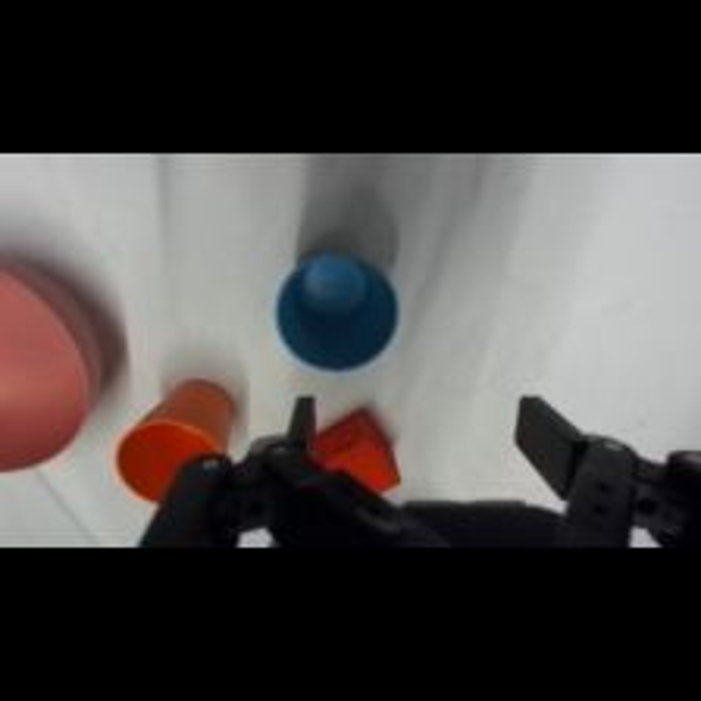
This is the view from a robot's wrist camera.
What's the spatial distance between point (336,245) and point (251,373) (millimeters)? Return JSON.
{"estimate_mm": 136}
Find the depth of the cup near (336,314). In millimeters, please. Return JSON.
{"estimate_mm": 321}
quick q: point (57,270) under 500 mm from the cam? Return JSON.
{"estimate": true}
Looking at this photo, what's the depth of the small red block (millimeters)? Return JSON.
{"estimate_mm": 317}
